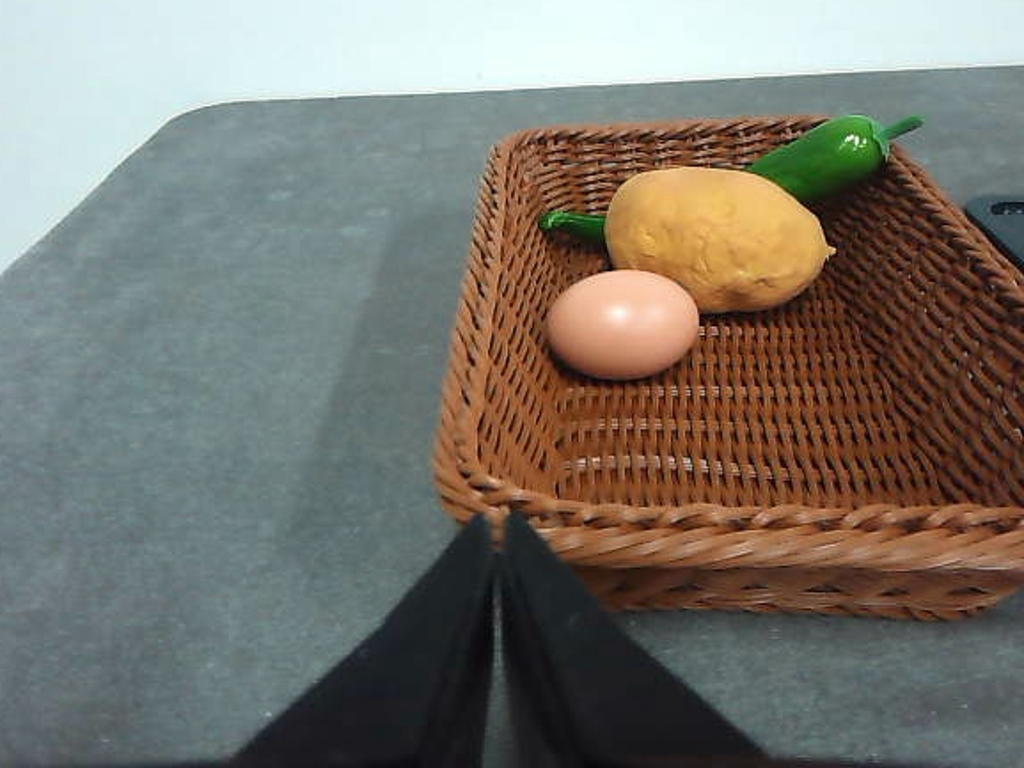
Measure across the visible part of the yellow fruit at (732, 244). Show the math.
Actual span ~ 9.0 cm
Opposite edges: (621, 186), (808, 284)
Apparent span = sqrt((808 - 621)**2 + (284 - 186)**2) = 211 px
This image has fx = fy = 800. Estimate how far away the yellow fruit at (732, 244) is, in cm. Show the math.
Distance = focal length * actual span / apparent span = 800 * 9.0 / 211 = 34.1 cm
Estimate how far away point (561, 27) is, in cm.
68.1
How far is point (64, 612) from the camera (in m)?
0.257
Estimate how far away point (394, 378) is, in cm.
35.4
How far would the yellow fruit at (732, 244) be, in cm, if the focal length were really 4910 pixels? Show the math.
Distance = focal length * actual span / apparent span = 4910 * 9.0 / 211 = 209.4 cm
